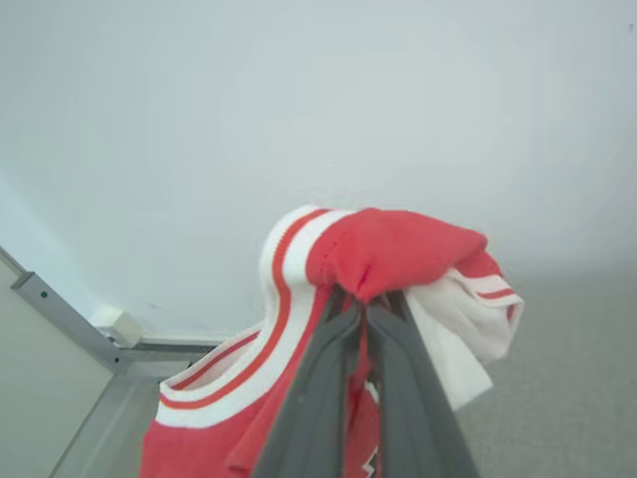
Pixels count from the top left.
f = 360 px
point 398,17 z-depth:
15 inches
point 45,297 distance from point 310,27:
27 inches
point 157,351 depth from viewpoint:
35 inches
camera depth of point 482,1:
13 inches
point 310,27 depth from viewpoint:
16 inches
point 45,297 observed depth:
28 inches
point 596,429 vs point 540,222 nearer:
point 596,429
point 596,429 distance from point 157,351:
36 inches
